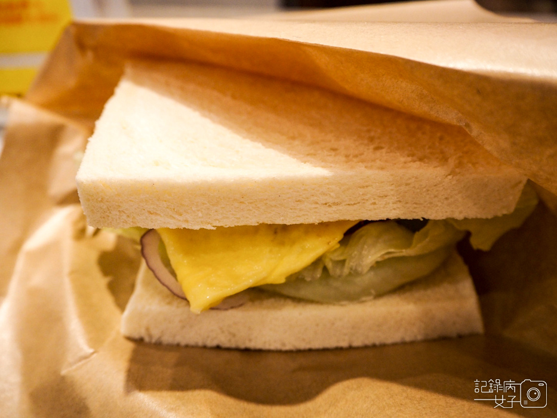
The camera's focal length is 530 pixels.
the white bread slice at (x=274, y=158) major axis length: 113 mm.
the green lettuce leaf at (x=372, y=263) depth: 143 mm.
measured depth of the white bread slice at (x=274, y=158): 136 mm.
